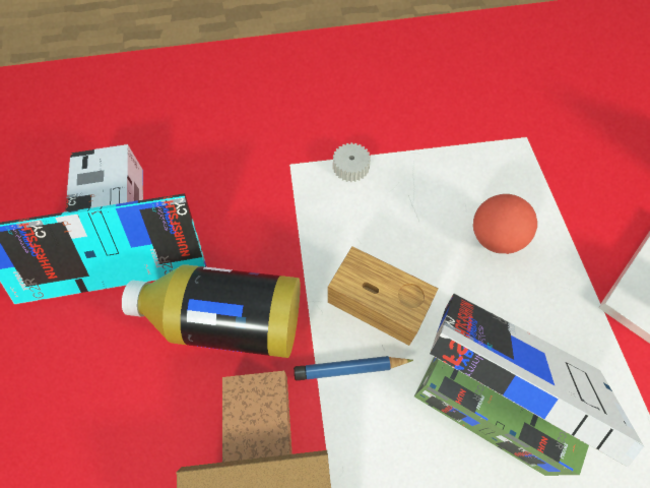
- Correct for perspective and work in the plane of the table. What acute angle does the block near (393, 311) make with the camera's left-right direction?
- 29 deg
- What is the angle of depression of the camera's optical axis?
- 63 deg
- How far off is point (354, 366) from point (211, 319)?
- 13 centimeters
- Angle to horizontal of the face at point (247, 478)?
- 16 deg
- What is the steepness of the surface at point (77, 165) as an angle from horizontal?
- 0 deg
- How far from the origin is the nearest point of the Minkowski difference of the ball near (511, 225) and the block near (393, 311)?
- 7 centimeters
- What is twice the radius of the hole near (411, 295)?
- 2 centimeters
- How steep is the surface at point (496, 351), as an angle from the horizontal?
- 50 deg
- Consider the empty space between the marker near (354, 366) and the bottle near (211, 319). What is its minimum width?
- 1 centimeter
